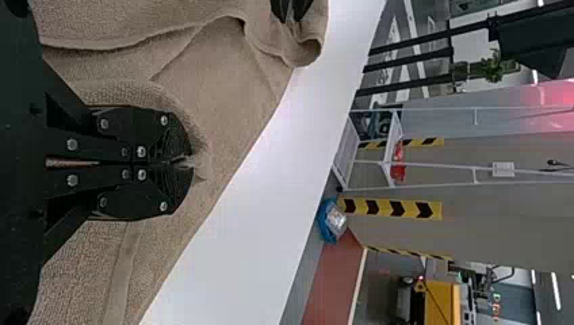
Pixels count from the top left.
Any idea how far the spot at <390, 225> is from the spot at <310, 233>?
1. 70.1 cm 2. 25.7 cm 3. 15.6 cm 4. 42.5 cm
1
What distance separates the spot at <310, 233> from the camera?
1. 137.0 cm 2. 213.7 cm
2
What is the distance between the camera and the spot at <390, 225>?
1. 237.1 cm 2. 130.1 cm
1
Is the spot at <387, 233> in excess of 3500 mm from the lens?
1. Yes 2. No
2
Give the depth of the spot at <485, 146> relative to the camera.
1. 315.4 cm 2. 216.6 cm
2
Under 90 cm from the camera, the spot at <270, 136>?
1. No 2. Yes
2
